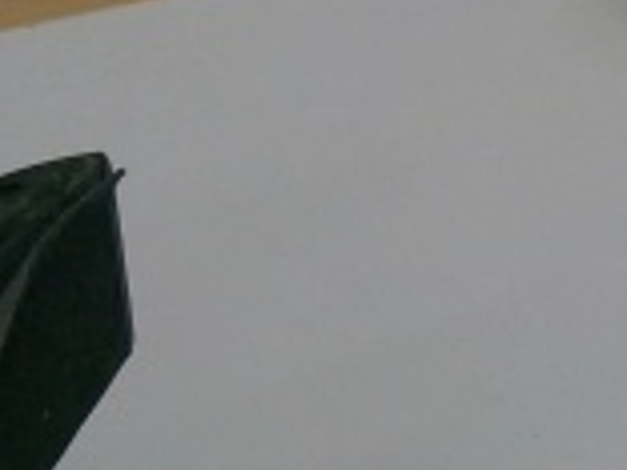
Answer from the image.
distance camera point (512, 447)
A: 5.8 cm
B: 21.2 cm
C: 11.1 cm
B
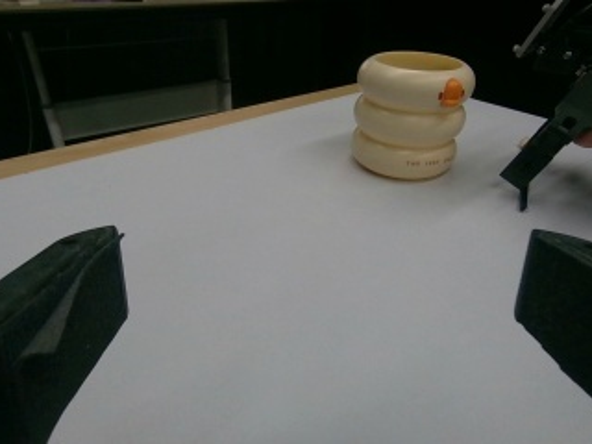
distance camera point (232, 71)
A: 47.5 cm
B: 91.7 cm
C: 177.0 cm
C
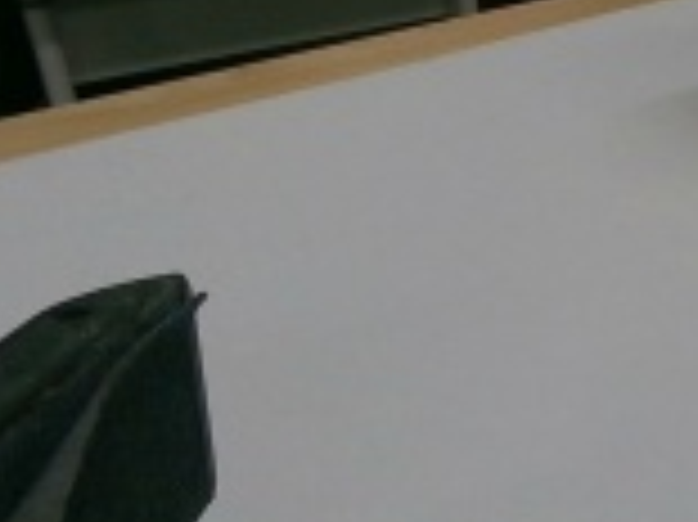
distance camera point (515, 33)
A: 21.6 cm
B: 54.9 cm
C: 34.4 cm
B
